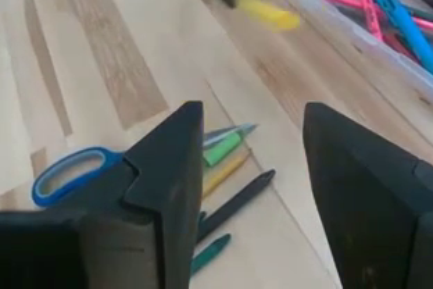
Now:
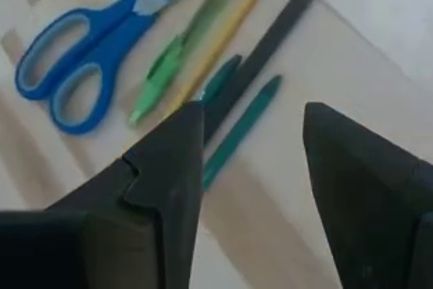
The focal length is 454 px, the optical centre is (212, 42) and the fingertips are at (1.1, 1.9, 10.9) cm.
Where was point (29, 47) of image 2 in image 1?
[52, 165]
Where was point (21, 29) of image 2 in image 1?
[50, 151]
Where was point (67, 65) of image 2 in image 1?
[77, 186]
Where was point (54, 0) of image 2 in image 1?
[83, 136]
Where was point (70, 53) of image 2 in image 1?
[82, 177]
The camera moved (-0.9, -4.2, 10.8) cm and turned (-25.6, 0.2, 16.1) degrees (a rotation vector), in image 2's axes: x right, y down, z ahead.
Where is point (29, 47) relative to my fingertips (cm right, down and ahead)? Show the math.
Match in image 1: (52, 165)
Lens distortion: small
Without the rotation = (52, 165) rotated by (25.6, -0.2, -16.1) degrees = (67, 0)
Shift in y = 0 - 47 = -47 px
Pixels from centre = 0 - 42 = -42 px
Depth = (focal length * move down - pixels from centre * move ahead) / shift = (454 * (-4.2) - (-42) * 10.8) / (-47) = (-1906.8 - (-453.6)) / (-47) = -1453.2 / (-47) = 30.9 cm
Right of the camera = (x - centre x) * depth / focal length = (29 - 212) * 30.9 / 454 = -12.5 cm
Down from the camera = (y - centre y) * depth / focal length = (47 - 42) * 30.9 / 454 = 0.3 cm
From the fingertips = (right, down, depth) - fingertips = (-12.5, 0.3, 30.9) - (1.1, 1.9, 10.9) = (-13.6, -1.6, 20.0) cm
Between the fingers? no
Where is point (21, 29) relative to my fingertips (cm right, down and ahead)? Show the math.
Match in image 1: (50, 151)
Lens distortion: small
Without the rotation = (50, 151) rotated by (25.6, -0.2, -16.1) degrees = (60, -12)
Shift in y = -12 - 29 = -41 px
Pixels from centre = -12 - 42 = -54 px
Depth = (focal length * move down - pixels from centre * move ahead) / shift = (454 * (-4.2) - (-54) * 10.8) / (-41) = (-1906.8 - (-583.2)) / (-41) = -1323.6 / (-41) = 32.3 cm
Right of the camera = (x - centre x) * depth / focal length = (21 - 212) * 32.3 / 454 = -13.6 cm
Down from the camera = (y - centre y) * depth / focal length = (29 - 42) * 32.3 / 454 = -0.9 cm
From the fingertips = (right, down, depth) - fingertips = (-13.6, -0.9, 32.3) - (1.1, 1.9, 10.9) = (-14.7, -2.8, 21.4) cm
Between the fingers? no
